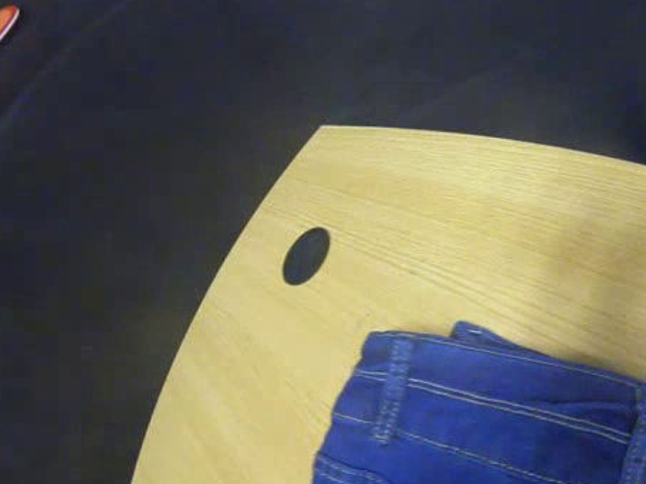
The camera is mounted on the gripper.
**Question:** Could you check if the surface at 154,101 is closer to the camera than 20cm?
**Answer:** No

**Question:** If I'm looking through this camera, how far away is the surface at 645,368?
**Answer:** 14.2cm

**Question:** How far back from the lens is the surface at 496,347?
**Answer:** 19.5cm

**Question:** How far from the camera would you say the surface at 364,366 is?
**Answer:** 23.8cm

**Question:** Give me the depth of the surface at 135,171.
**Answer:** 36.8cm

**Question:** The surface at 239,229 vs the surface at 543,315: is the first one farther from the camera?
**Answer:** Yes

